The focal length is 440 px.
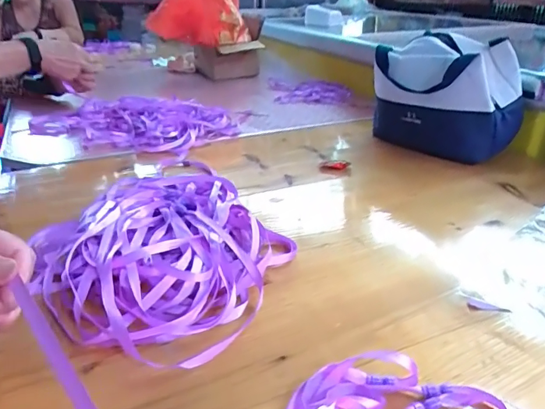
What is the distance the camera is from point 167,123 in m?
0.852

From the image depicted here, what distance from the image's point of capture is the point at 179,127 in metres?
0.842

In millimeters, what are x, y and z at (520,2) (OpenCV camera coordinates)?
(1322, -1076, 2322)

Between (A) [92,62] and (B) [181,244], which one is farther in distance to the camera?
(A) [92,62]

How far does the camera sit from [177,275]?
39.9cm

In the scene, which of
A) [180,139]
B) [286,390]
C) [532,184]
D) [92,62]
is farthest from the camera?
[92,62]

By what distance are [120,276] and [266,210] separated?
0.285m

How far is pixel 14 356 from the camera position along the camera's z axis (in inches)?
14.05

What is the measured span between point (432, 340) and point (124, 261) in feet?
0.934

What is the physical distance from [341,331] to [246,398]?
0.348 feet

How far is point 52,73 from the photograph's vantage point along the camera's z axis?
1.012 meters

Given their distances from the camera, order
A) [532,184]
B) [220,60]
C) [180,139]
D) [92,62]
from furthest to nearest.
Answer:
[220,60] → [92,62] → [180,139] → [532,184]

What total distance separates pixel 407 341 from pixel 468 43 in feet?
1.959

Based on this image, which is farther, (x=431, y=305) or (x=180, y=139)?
(x=180, y=139)

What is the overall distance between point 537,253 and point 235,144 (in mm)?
548

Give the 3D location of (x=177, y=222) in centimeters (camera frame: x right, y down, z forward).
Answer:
(-10.5, 2.0, 48.3)

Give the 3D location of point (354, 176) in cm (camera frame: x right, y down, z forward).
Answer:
(13.3, -4.6, 70.5)

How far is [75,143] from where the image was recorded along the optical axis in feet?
2.708

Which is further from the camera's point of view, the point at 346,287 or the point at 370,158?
the point at 370,158

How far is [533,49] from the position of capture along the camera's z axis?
2.060 m

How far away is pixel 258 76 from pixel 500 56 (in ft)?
2.490

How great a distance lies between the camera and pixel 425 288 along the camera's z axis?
431 millimetres

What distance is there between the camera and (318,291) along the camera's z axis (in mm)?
431
